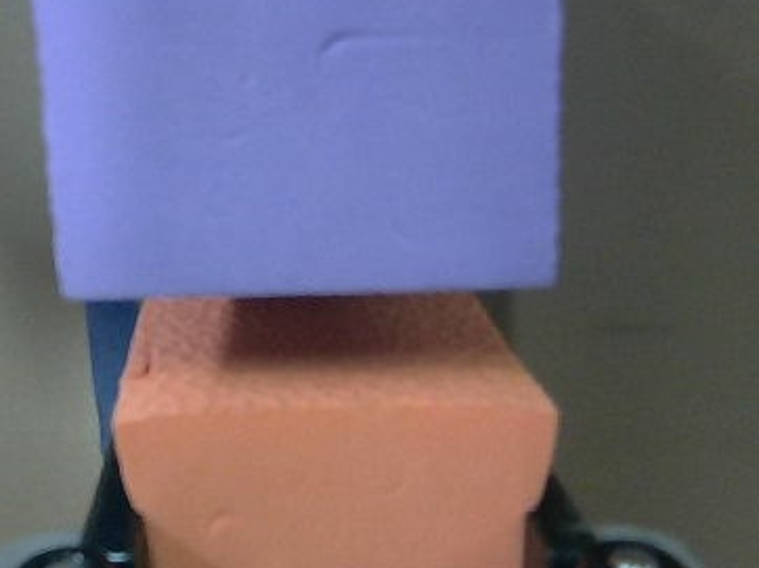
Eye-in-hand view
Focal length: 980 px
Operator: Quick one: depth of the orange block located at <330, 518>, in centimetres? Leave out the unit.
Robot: 13.2
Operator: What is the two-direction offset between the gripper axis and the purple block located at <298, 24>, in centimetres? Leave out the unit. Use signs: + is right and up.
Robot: -0.5, 7.2
